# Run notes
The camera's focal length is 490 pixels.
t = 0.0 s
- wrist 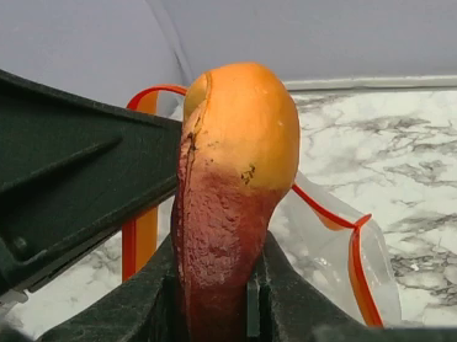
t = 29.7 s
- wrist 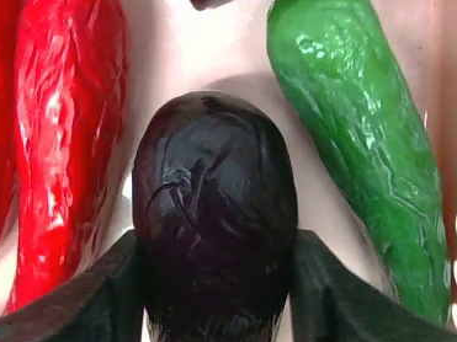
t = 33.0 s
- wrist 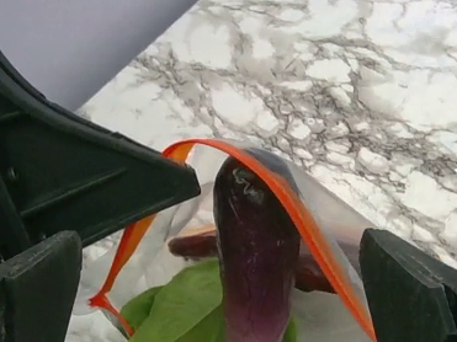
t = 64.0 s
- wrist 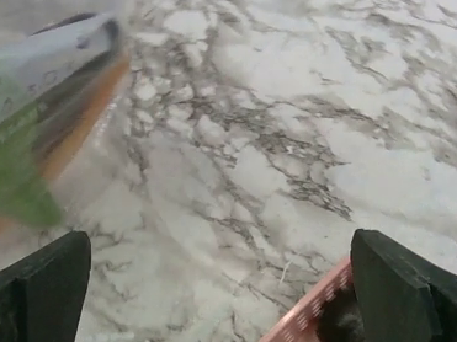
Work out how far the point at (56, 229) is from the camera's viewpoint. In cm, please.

About 47.4 cm.

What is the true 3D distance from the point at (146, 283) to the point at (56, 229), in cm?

Estimated: 10.9 cm.

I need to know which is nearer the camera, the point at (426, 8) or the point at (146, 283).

The point at (146, 283), it seems.

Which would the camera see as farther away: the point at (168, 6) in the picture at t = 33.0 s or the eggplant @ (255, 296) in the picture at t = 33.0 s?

The point at (168, 6) in the picture at t = 33.0 s sits farther back.

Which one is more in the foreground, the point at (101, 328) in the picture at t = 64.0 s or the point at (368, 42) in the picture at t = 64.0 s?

It's the point at (101, 328) in the picture at t = 64.0 s.

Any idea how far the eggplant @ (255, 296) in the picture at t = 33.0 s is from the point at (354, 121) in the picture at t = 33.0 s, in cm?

I get 34.4 cm.

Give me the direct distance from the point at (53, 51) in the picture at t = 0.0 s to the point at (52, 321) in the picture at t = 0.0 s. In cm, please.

approx 36.6 cm

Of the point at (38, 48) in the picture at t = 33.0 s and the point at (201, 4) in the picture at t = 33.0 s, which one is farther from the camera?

My answer is the point at (201, 4) in the picture at t = 33.0 s.

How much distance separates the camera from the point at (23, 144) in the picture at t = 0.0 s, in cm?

14.4 cm, roughly.

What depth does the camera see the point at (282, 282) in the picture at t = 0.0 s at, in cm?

That's 9.8 cm.

